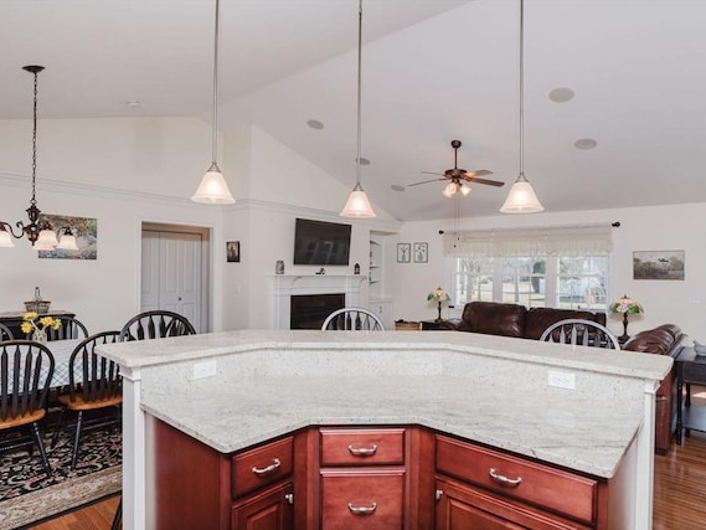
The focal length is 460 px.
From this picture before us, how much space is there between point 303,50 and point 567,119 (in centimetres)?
270

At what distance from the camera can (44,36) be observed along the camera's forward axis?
2.60 metres

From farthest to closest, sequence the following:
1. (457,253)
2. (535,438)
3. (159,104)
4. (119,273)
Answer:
(457,253) > (119,273) > (159,104) > (535,438)

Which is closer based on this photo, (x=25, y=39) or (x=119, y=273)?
(x=25, y=39)

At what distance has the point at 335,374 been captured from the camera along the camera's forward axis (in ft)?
7.40

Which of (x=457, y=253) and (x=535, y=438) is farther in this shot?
(x=457, y=253)

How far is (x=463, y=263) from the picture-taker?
7868 millimetres

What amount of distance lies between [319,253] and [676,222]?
492 centimetres

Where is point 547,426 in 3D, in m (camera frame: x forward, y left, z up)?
(1.58, -0.68, -0.56)

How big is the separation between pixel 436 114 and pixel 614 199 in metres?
2.85

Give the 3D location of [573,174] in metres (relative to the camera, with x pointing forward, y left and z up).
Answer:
(5.56, -2.72, 1.11)

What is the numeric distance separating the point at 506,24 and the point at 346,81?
179cm

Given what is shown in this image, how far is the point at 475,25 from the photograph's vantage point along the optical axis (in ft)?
12.1

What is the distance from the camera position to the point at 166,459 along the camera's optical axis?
177 cm

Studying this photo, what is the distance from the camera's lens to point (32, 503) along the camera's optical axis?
9.03 feet

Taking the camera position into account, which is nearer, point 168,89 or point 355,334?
point 355,334

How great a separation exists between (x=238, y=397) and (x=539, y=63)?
12.1 ft

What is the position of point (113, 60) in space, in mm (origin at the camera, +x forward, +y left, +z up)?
(3142, 1630, 1394)

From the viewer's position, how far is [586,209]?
6432 mm

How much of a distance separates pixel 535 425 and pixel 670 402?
9.41 ft

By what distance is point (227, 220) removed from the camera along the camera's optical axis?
675cm

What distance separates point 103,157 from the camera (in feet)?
18.3

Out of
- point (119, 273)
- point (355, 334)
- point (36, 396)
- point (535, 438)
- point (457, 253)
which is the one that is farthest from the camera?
point (457, 253)
